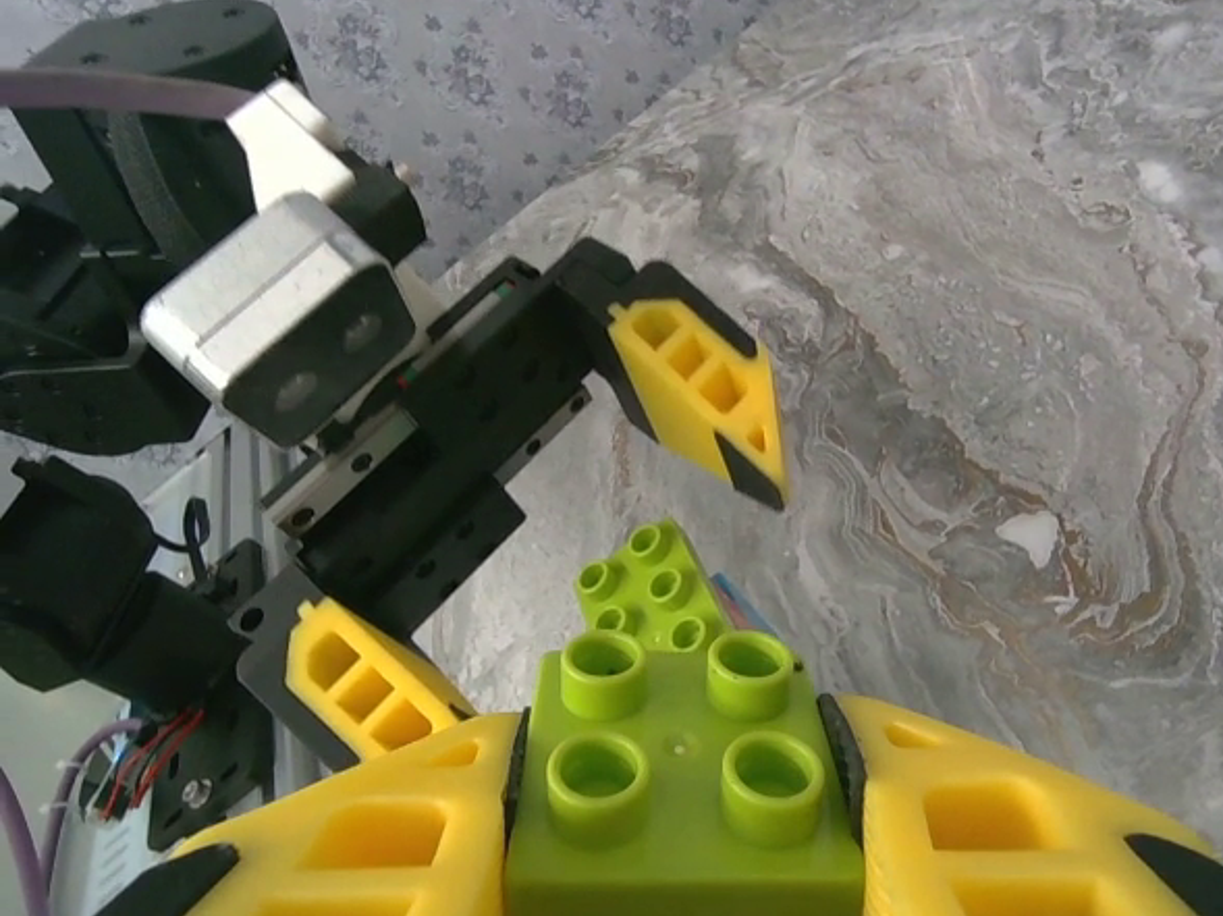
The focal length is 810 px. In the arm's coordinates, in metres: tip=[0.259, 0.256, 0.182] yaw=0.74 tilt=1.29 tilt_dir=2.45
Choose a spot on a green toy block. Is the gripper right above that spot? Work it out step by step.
Green toy block: at (680, 804)
Where the gripper would land: (676, 750)
Offset right in the picture ≈ 0.007 m
Offset up in the picture ≈ -0.012 m
Picture right, in the arm's axes = (cos(yaw), sin(yaw)) = (cos(0.74), sin(0.74)) = (0.738, 0.674)
Picture up, in the arm's axes = (-sin(yaw), cos(yaw)) = (-0.674, 0.738)
Move = offset right × picture right + offset up × picture up = 0.007 × (0.738, 0.674) + (-0.012) × (-0.674, 0.738) = (0.013, -0.004) m
Goal = tip + move = (0.259, 0.256) + (0.013, -0.004) = (0.272, 0.252) m
Distance to move = √(0.013² + (-0.004)²) = 0.014 m
Lined up (within 0.02 m)? 0.014 < 0.02, so yes
